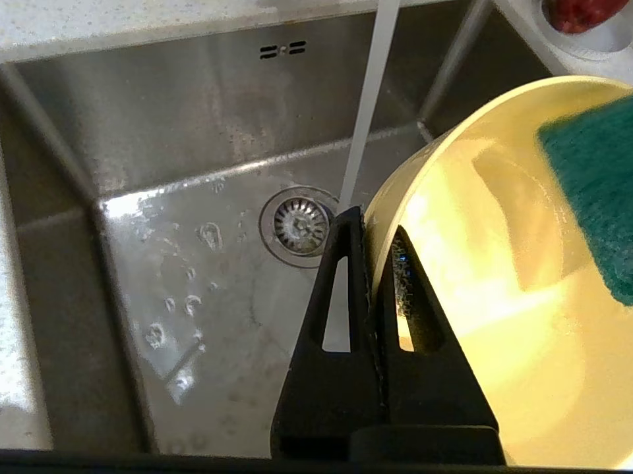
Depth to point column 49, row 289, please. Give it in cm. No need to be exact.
30 cm.
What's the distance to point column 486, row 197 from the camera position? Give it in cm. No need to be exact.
16 cm.
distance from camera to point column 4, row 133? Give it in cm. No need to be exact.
31 cm.
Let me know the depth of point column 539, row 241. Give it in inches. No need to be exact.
6 in.
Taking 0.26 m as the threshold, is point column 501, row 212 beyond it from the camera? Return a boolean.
False
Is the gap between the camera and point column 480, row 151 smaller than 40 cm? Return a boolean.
True
